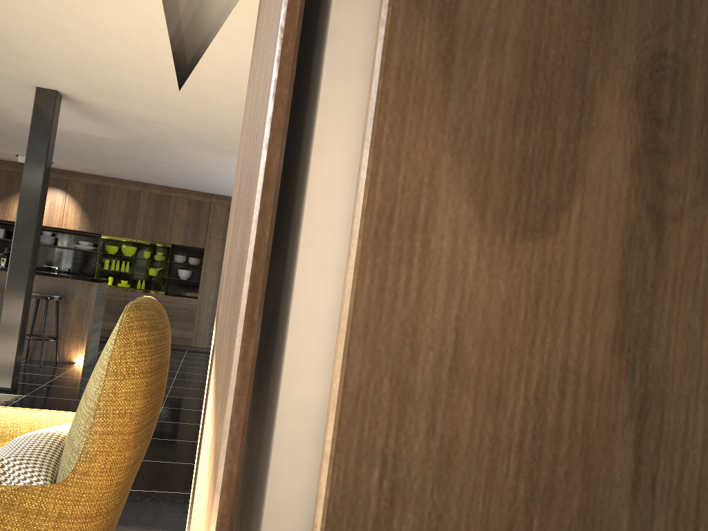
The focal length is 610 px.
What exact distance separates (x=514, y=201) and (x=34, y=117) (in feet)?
19.6

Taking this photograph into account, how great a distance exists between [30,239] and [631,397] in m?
5.86

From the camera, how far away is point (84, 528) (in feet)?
4.58

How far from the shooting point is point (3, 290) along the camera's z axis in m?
7.18

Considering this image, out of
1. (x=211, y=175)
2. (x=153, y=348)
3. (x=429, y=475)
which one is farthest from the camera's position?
(x=211, y=175)

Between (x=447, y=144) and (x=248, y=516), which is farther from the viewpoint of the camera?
(x=248, y=516)

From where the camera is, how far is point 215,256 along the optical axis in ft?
34.6

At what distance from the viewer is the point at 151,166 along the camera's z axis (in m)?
8.73

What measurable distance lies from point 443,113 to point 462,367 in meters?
0.16

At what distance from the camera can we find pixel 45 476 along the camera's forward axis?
1468 mm

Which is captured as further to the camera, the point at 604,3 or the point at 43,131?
the point at 43,131

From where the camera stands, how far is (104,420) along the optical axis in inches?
55.5

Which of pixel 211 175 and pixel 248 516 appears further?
pixel 211 175

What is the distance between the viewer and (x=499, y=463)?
1.31ft

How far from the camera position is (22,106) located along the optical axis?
245 inches

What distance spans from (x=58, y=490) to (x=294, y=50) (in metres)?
1.29

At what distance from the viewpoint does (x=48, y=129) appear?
5458mm

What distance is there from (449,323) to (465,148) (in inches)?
4.5

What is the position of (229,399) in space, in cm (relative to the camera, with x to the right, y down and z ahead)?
(-8, 8, 38)

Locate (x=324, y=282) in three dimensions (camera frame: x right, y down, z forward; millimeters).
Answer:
(-19, 6, 398)

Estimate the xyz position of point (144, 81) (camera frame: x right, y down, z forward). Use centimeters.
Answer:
(-167, -154, 490)

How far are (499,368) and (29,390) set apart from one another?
19.7ft

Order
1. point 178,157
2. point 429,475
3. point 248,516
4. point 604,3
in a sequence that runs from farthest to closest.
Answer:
point 178,157
point 248,516
point 604,3
point 429,475
